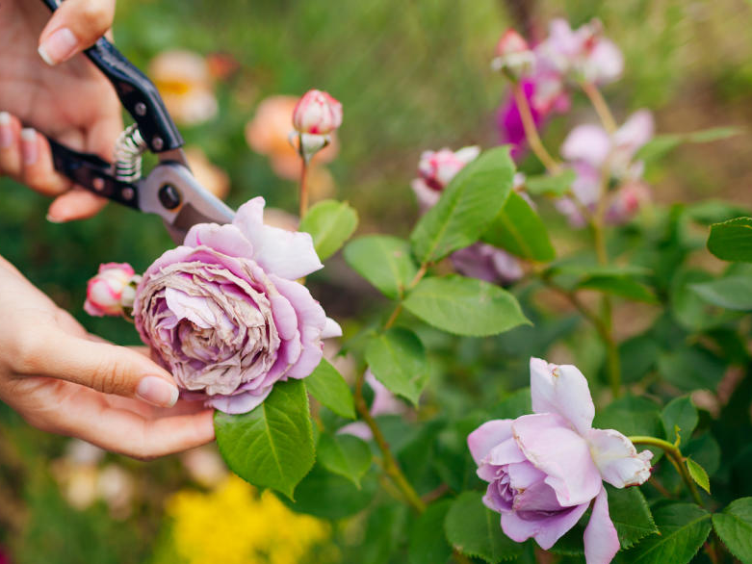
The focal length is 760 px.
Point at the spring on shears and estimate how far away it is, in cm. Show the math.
Pixel: (128, 155)
Endpoints: (125, 181), (133, 124)
Size in pixels = √((133 − 125)² + (181 − 124)²) = 58 px
Physical size ≈ 2.8 cm
Depth = focal length × physical size / size in pixels = 760 × 2.8 / 58 = 36.7 cm
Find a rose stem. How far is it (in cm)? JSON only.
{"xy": [697, 499], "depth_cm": 27.4}
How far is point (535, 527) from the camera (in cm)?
26.0
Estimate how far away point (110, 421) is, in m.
0.323
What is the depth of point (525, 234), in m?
0.345
